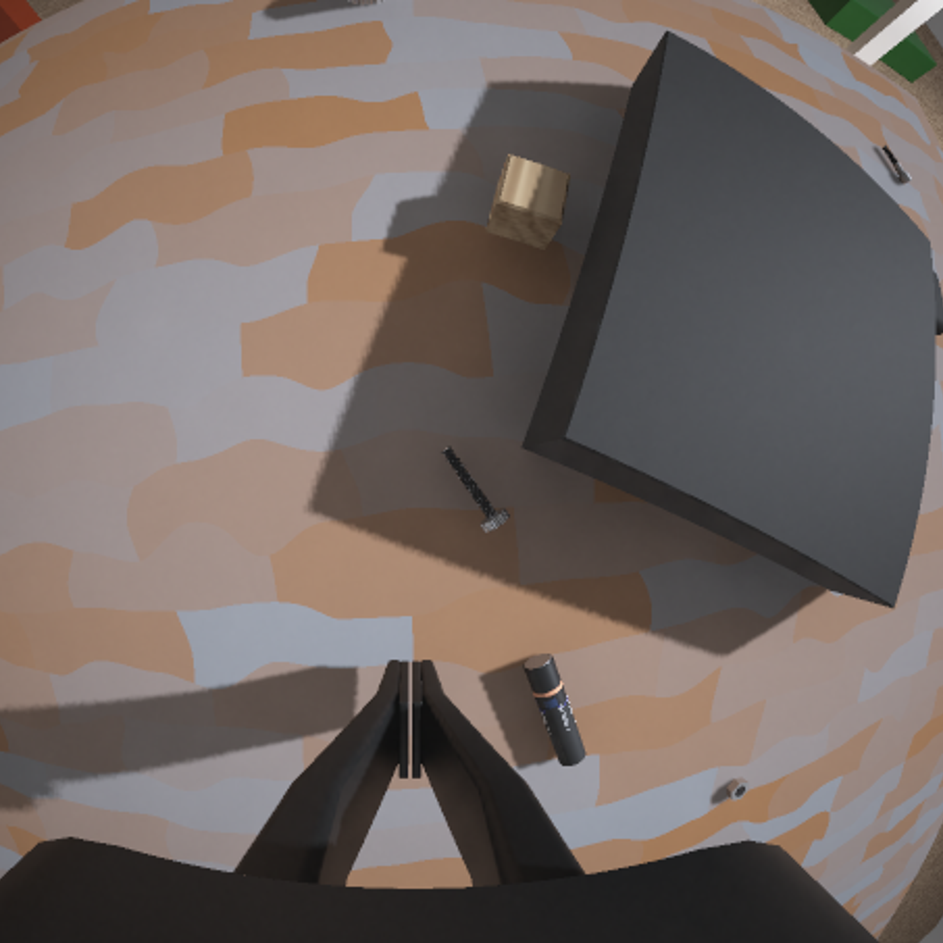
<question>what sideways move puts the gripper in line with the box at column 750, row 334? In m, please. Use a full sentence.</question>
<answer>To line the gripper up with the box at column 750, row 334, it needs to move 0.100 m right.</answer>
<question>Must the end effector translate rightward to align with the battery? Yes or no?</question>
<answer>yes</answer>
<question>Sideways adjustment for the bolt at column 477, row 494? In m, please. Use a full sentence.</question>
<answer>The side-to-side move that centers the gripper on the bolt at column 477, row 494 is 0.020 m right.</answer>
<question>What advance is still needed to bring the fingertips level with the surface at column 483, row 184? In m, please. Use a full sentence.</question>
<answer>The axial distance from the jaws to the surface at column 483, row 184 is 0.009 m.</answer>
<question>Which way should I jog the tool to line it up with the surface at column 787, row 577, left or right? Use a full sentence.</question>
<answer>With the gripper as reference, the surface at column 787, row 577 sits to the right.</answer>
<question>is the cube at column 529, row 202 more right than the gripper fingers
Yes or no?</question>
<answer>yes</answer>
